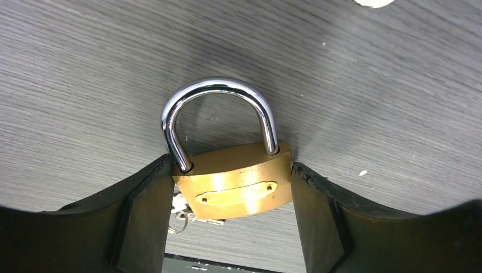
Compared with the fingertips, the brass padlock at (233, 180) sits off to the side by 0.1 cm to the left.
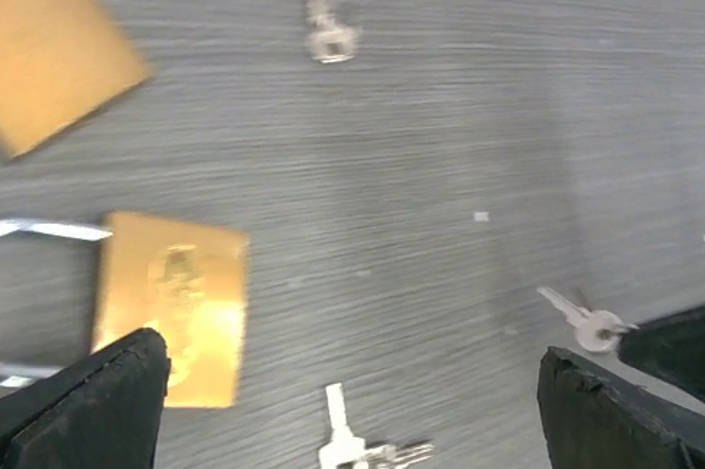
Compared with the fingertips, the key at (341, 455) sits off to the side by 0.9 cm to the left.
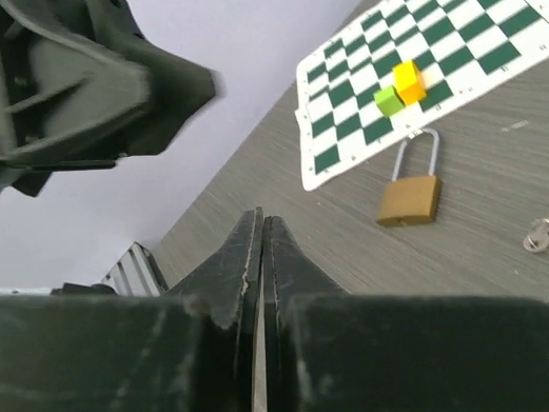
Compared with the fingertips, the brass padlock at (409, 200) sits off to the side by 13.1 cm to the right.
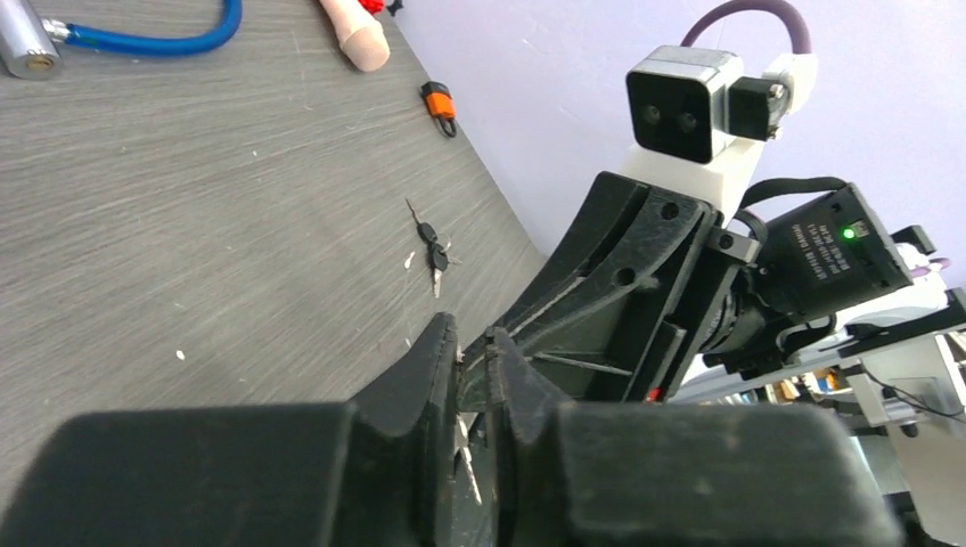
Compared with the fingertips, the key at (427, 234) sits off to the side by 5.4 cm to the left.
